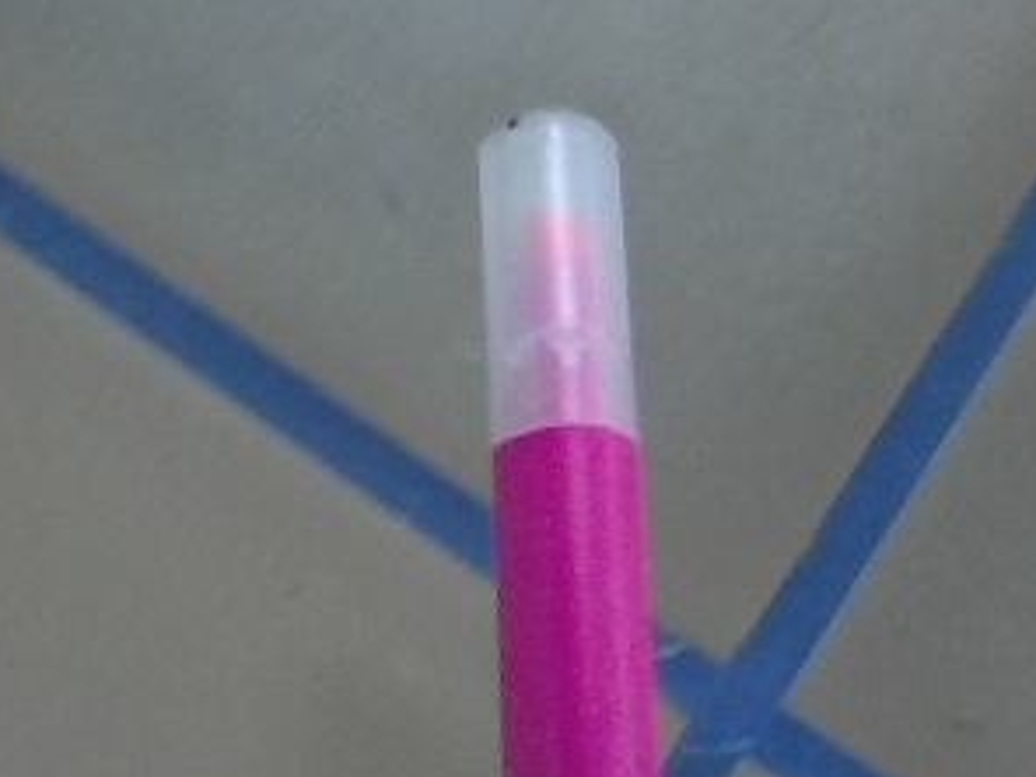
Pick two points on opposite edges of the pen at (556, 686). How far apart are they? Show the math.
Physical size ≈ 1.5 cm
Endpoints: (503, 690), (653, 681)
Size in the image = √((653 - 503)² + (690 - 681)²) = 150 px
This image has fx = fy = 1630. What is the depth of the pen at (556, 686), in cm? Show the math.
Depth = focal length × physical size / size in the image = 1630 × 1.5 / 150 = 16.3 cm
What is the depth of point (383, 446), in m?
0.26
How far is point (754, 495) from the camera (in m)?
0.26
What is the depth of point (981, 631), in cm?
26.1
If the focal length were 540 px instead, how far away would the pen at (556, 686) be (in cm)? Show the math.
Depth = focal length × physical size / size in the image = 540 × 1.5 / 150 = 5.4 cm
